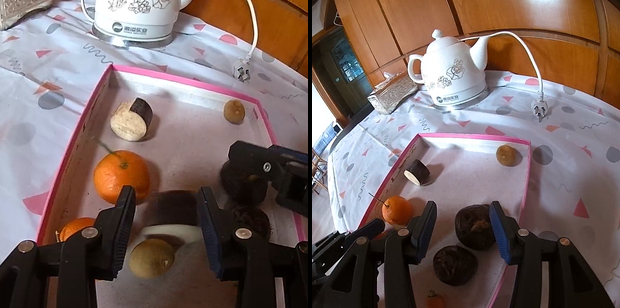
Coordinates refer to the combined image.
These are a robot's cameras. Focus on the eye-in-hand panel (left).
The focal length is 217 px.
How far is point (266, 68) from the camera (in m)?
0.403
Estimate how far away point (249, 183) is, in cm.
16.6
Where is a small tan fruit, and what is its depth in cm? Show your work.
Location: (234, 110)
Edge pixels: (234, 98), (234, 124)
Apparent span = 124 - 98 = 26 px
Physical span ≈ 3.0 cm
Depth = focal length * physical span / apparent span = 217 * 3.0 / 26 = 25.0 cm
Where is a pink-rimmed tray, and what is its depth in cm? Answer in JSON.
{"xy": [71, 150], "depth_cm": 14.7}
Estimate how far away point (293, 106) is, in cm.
33.0
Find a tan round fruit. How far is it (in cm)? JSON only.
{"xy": [152, 257], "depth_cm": 11.1}
